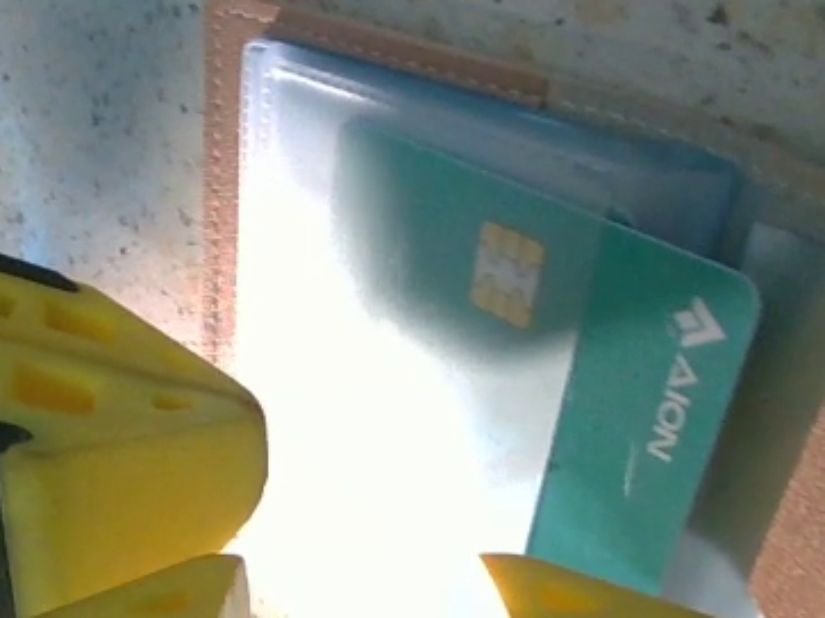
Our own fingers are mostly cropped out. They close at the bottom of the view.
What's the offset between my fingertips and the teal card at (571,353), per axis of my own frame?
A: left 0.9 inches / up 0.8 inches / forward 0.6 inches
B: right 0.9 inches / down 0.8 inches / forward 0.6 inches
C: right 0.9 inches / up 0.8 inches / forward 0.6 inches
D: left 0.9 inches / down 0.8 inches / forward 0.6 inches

C

